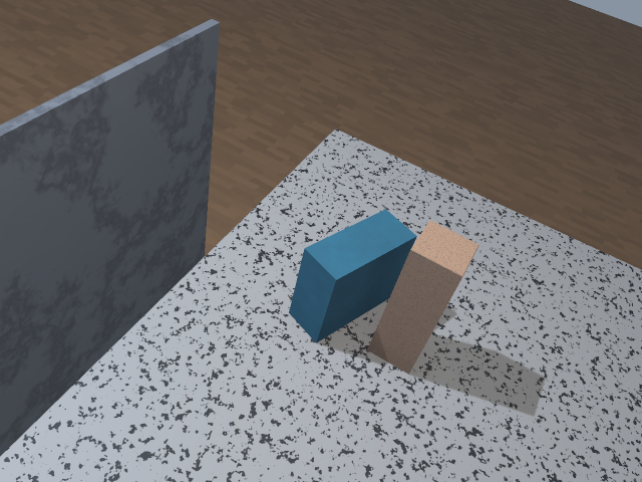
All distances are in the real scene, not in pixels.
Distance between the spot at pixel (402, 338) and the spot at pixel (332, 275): 5.2 in
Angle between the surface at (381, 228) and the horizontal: 0°
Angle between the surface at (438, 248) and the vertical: 90°
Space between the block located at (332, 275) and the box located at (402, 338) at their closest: 1.0 in
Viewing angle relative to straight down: 46°
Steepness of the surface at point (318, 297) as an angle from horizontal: 90°
